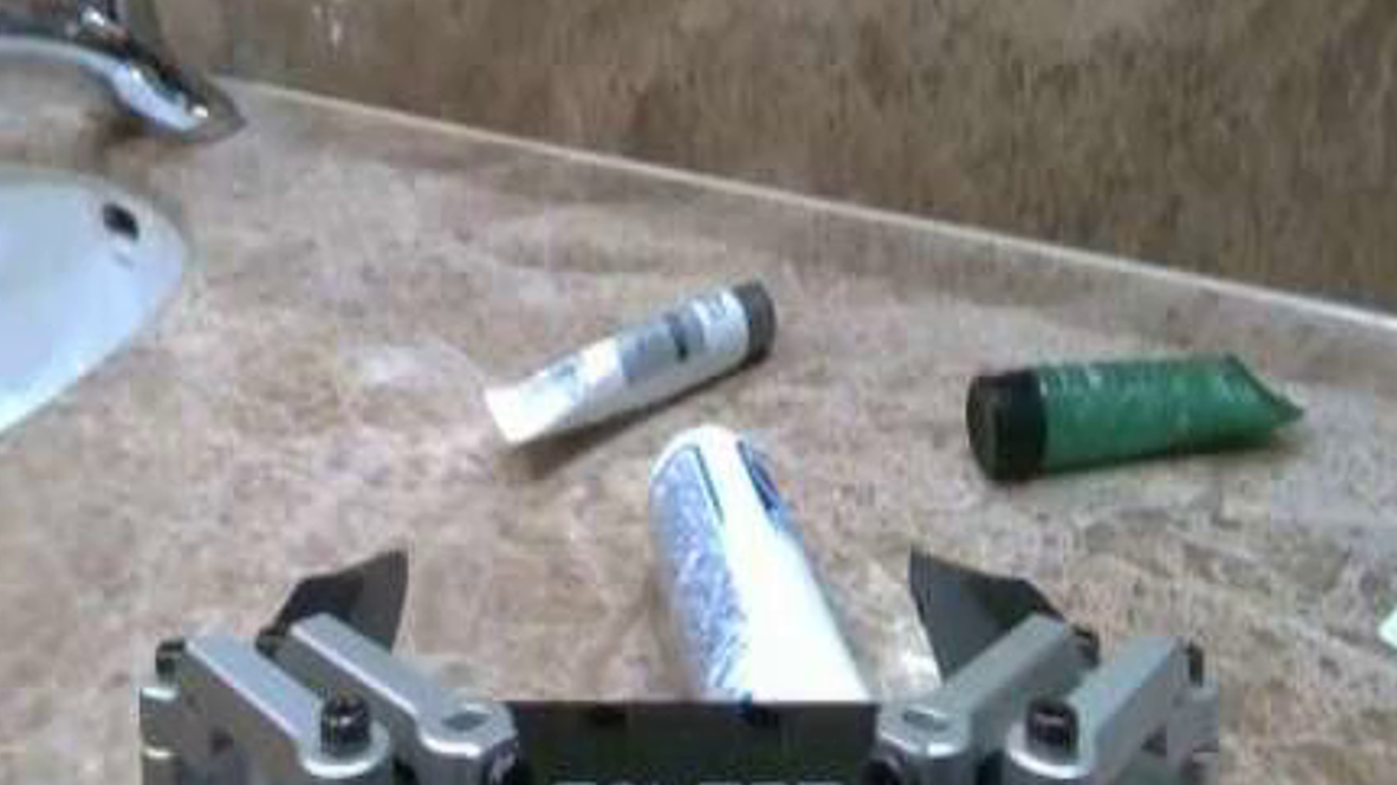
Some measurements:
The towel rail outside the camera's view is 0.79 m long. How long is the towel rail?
The towel rail is 0.79 m long.
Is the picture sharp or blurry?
The picture is rather blurry, with little fine detail.
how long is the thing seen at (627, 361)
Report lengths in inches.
4.4 inches
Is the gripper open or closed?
It is open
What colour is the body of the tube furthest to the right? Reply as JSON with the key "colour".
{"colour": "green"}
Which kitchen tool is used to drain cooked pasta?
A colander
